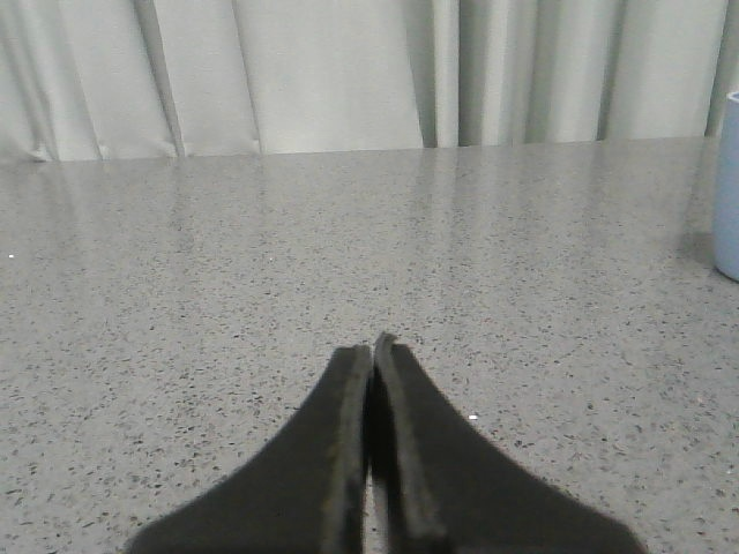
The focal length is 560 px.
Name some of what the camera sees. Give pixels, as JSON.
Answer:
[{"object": "cup", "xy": [728, 191]}]

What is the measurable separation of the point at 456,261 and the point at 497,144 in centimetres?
36.2

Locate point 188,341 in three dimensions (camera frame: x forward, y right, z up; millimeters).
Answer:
(294, -94, -46)

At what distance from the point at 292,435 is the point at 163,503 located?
145mm

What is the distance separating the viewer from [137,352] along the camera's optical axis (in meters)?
0.286

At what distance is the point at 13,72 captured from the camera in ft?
2.033

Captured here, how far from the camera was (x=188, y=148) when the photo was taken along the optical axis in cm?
65.6

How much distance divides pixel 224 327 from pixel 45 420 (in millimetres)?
93

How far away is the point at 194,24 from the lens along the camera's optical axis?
59.9 centimetres

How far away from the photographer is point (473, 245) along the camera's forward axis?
1.317 feet

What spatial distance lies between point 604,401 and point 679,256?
0.585 feet

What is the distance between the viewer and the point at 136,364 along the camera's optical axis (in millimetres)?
276

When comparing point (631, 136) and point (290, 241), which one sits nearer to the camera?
point (290, 241)

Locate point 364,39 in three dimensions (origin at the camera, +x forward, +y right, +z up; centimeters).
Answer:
(62.2, -0.7, 23.2)

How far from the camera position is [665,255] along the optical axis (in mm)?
377

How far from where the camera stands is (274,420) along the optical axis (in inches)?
9.28

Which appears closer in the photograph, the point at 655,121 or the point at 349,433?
the point at 349,433

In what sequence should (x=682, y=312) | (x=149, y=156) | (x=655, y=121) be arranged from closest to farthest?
(x=682, y=312)
(x=149, y=156)
(x=655, y=121)
